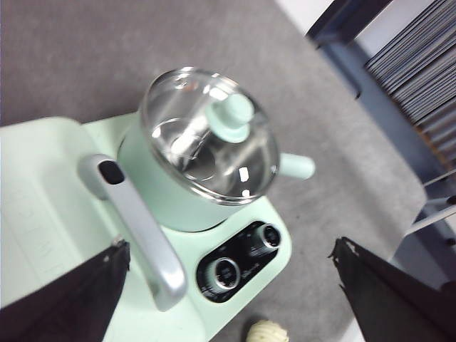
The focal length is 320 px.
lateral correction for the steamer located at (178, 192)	left 51 millimetres
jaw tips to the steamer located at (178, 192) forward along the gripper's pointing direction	162 millimetres
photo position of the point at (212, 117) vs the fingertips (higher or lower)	higher
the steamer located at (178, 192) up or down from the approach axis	down
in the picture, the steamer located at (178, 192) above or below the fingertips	above
